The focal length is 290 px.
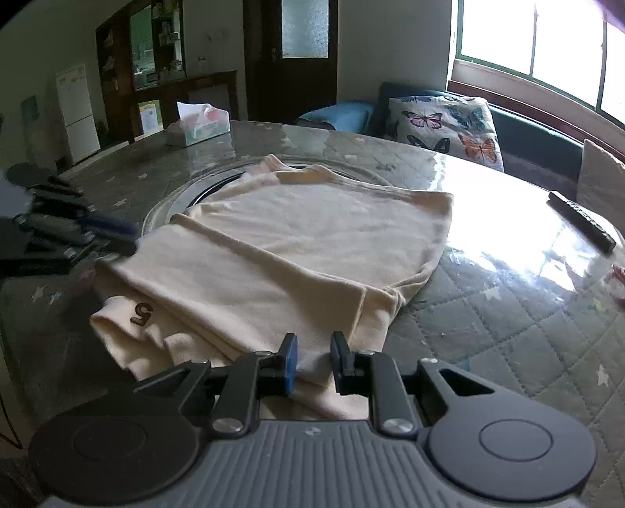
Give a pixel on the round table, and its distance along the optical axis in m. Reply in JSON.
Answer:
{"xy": [508, 312], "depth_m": 0.213}

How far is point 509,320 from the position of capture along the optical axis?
206 millimetres

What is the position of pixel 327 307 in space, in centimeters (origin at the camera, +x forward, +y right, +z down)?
(19.6, 1.0, 2.4)

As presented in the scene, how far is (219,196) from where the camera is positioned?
355 mm

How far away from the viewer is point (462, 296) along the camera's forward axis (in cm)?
22.9

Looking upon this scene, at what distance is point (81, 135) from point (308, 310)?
4.551 meters

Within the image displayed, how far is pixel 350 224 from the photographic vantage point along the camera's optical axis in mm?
309

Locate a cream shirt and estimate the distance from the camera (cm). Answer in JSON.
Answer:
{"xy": [297, 250], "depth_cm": 27.5}

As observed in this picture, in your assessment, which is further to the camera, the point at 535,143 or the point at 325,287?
the point at 535,143

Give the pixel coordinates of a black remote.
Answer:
(582, 222)

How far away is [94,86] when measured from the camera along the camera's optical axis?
2.792 meters

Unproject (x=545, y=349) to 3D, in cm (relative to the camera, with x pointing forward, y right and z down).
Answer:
(18.0, 19.6, 6.6)

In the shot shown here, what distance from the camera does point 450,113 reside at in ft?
4.254

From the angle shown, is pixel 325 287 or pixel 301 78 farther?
pixel 301 78

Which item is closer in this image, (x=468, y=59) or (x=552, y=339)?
(x=552, y=339)

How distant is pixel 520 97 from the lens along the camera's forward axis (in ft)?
5.201

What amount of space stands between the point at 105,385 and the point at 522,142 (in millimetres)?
2015

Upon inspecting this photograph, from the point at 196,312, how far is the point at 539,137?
1969 millimetres

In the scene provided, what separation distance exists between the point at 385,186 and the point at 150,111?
15.231 feet

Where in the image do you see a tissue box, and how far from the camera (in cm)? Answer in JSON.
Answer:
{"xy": [201, 125], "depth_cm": 54.5}

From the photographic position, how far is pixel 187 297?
0.205 meters
